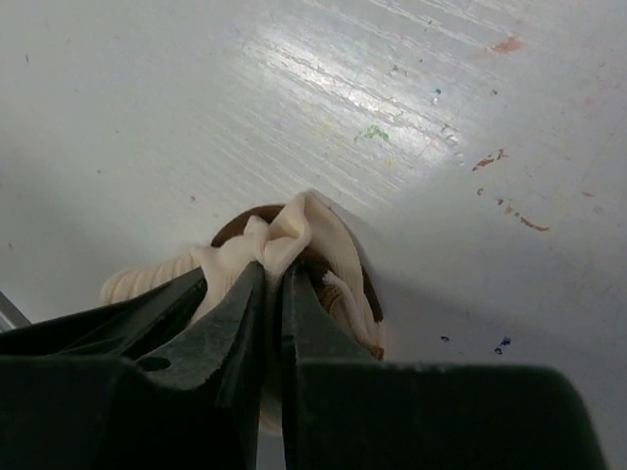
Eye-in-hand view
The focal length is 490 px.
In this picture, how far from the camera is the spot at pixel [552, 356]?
131 mm
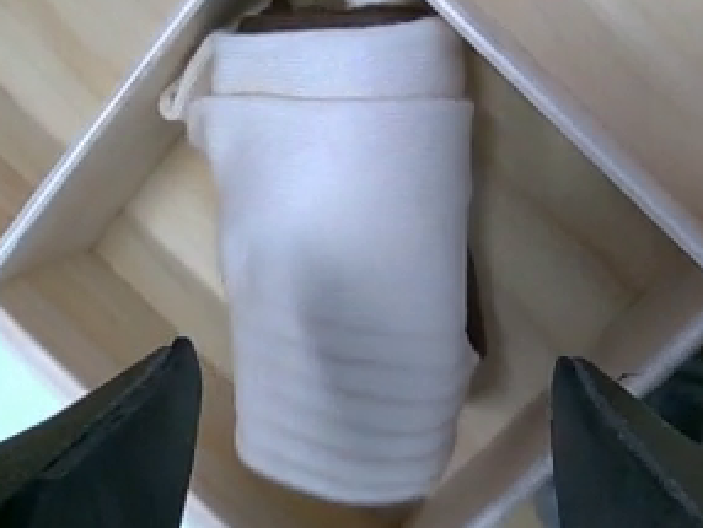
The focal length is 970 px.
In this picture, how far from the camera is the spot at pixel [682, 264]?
207 mm
